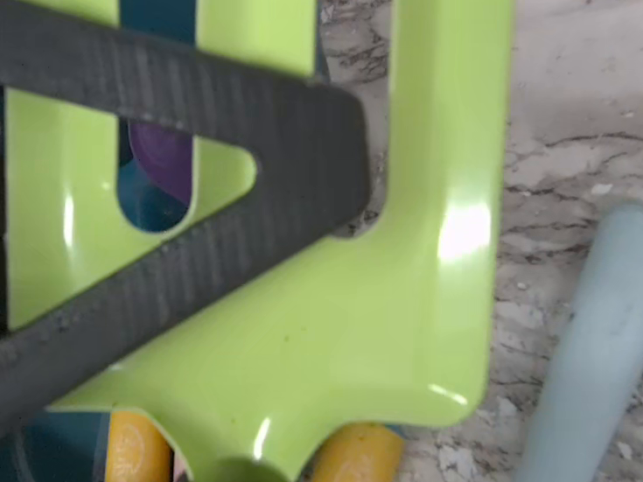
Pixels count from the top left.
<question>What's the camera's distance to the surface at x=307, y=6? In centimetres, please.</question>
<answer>7.7 centimetres</answer>
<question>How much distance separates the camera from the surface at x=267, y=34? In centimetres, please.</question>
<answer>7.4 centimetres</answer>
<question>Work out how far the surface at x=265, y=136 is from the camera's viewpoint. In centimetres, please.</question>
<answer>6.9 centimetres</answer>
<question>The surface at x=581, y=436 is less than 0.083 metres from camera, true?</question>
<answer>No</answer>
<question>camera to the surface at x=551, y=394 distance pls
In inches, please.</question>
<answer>7.7 inches</answer>
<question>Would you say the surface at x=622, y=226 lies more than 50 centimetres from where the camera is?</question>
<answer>No</answer>
